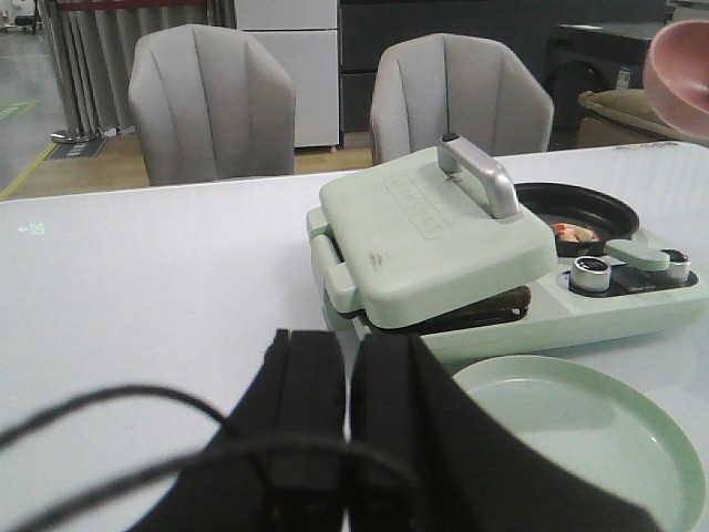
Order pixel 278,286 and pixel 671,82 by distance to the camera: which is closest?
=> pixel 671,82
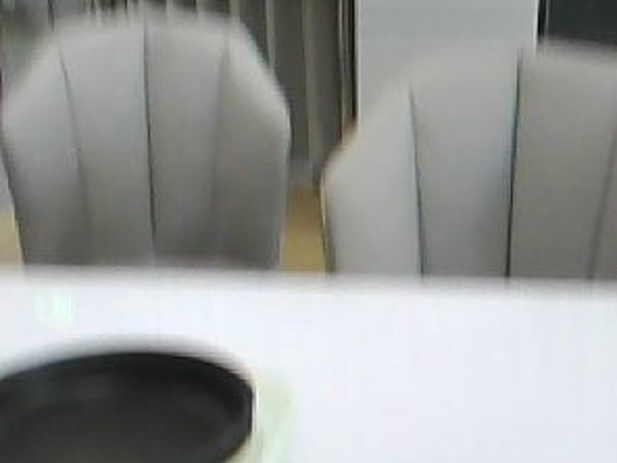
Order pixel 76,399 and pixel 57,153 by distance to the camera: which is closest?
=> pixel 76,399
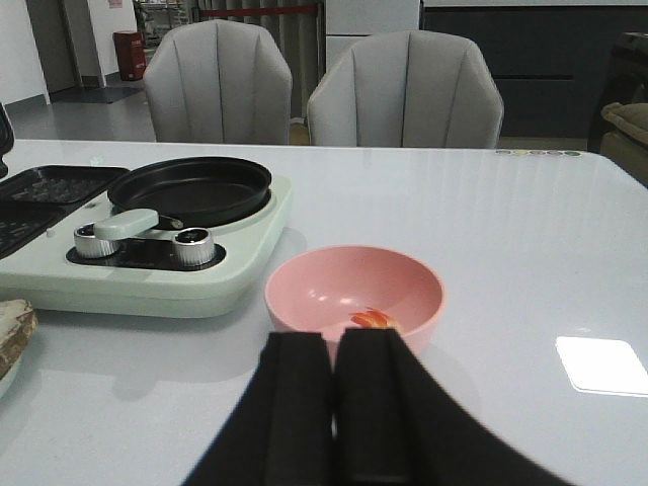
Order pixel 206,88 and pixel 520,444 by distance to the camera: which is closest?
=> pixel 520,444
